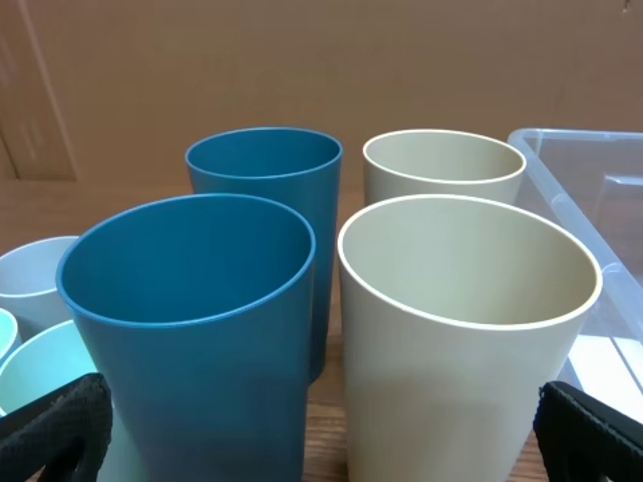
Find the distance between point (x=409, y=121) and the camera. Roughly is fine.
565 mm

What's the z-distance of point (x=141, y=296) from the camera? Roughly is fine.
195 mm

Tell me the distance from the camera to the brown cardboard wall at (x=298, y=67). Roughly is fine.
547 mm

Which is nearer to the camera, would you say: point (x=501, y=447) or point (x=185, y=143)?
Point (x=501, y=447)

